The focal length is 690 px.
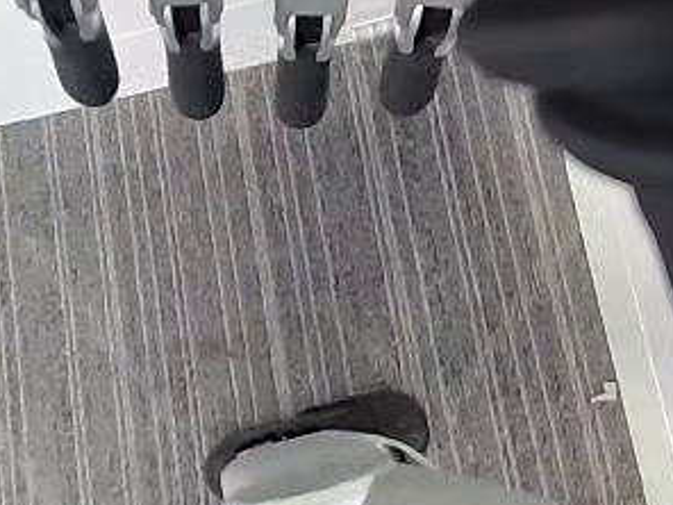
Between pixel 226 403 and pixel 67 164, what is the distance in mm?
276

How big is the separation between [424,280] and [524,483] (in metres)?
0.18

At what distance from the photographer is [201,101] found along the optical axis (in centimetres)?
20.0

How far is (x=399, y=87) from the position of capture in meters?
0.18

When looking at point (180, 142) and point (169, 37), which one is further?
point (180, 142)

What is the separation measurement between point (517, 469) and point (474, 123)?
29.1 centimetres

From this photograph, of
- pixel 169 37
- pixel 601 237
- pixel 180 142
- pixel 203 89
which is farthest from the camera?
pixel 180 142

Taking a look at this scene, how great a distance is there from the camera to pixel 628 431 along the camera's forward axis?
57.8 cm

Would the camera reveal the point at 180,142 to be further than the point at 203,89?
Yes

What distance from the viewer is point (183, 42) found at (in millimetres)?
165

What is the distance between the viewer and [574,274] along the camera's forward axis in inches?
23.20

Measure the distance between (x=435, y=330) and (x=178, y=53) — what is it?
46.4 cm

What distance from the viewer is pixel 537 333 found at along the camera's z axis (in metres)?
0.59

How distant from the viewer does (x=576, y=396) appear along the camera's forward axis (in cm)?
58.5

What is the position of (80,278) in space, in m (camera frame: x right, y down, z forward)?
(-0.243, 0.024, 0.646)

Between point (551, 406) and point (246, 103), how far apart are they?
0.37 m

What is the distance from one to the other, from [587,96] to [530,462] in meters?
0.56

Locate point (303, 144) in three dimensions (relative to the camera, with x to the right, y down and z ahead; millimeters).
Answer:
(-29, -101, 626)

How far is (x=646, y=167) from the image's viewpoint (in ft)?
0.22

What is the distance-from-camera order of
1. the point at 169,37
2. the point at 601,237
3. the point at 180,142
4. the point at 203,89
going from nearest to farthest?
the point at 169,37, the point at 203,89, the point at 601,237, the point at 180,142

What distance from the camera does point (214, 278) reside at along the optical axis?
2.066 feet

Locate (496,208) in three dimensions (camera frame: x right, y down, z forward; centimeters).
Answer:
(13.9, -4.0, 60.0)
